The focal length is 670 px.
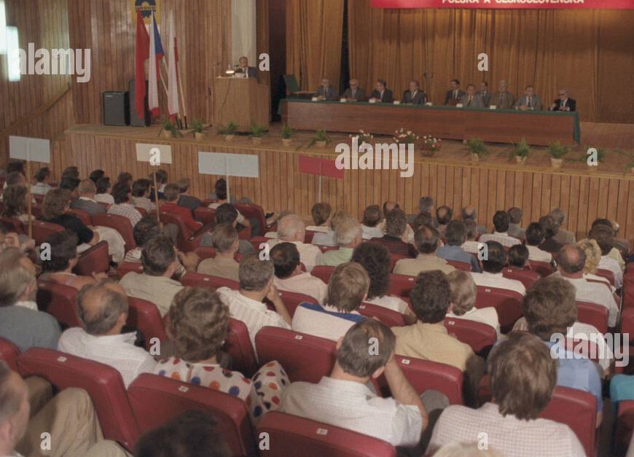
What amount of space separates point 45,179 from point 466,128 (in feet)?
18.4

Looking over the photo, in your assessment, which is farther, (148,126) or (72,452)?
(148,126)

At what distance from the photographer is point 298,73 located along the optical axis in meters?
13.7

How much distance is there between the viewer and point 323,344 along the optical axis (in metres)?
2.86

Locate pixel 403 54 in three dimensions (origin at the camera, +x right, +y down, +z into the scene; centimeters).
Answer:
(180, -363, 1376)

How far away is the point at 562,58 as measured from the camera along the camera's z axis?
12508 mm

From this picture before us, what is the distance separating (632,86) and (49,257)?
11.2 meters

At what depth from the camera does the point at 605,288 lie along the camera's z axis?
13.0 feet

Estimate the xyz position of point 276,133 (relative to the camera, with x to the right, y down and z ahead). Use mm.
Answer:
(-648, -1553, 10942)

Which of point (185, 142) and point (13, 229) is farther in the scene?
point (185, 142)

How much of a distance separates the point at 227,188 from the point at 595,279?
4.35 meters

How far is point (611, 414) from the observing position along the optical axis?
2.77 meters

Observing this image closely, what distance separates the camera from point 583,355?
297 centimetres

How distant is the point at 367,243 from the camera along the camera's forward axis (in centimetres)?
387

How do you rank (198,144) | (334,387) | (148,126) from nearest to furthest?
(334,387)
(198,144)
(148,126)

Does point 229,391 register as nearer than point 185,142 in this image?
Yes

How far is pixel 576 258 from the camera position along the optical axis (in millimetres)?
3947

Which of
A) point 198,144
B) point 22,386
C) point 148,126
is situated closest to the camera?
point 22,386

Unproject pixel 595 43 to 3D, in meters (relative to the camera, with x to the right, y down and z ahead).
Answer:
(5.25, -3.48, 12.12)

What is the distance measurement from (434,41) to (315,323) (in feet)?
37.3

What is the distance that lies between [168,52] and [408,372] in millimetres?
9757

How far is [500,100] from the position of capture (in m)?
10.7

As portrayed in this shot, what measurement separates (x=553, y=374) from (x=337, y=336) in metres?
1.20
